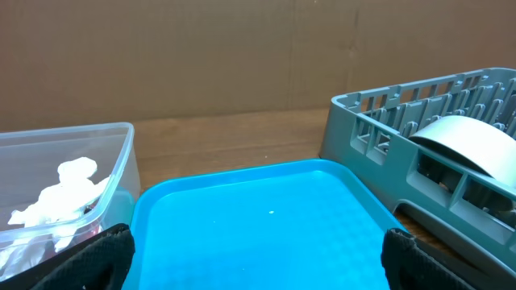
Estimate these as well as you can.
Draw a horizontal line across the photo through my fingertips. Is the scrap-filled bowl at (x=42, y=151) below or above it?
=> above
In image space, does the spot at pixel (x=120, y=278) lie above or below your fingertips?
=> below
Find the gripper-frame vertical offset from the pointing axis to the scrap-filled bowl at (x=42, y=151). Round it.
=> down by 8 centimetres
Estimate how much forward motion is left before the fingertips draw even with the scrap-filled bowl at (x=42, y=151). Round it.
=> 22 centimetres
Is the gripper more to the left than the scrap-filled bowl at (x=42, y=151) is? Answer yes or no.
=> no
